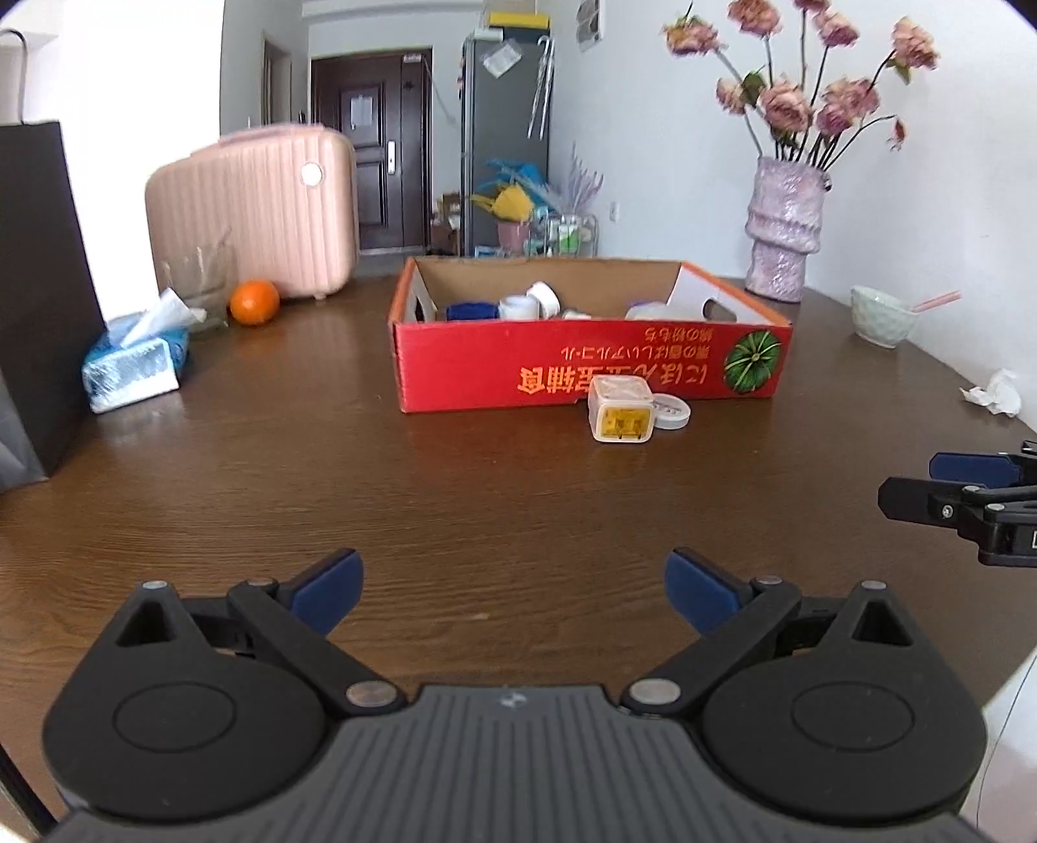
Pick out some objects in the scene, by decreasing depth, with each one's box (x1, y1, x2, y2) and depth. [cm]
pink ceramic vase: [745, 158, 826, 303], 63.2 cm
pink flower: [716, 78, 746, 115], 58.4 cm
white bowl: [851, 287, 920, 349], 53.3 cm
pink suitcase: [145, 125, 359, 299], 51.2 cm
orange fruit: [229, 279, 280, 326], 50.7 cm
pink flower: [816, 103, 854, 137], 46.8 cm
pink flower: [760, 78, 813, 133], 43.7 cm
pink flower: [824, 77, 880, 121], 42.9 cm
red cardboard box: [389, 258, 793, 413], 35.8 cm
white round lid: [653, 394, 692, 430], 34.5 cm
blue tissue pack: [82, 315, 189, 414], 34.1 cm
small yellow-white box: [588, 375, 655, 444], 31.1 cm

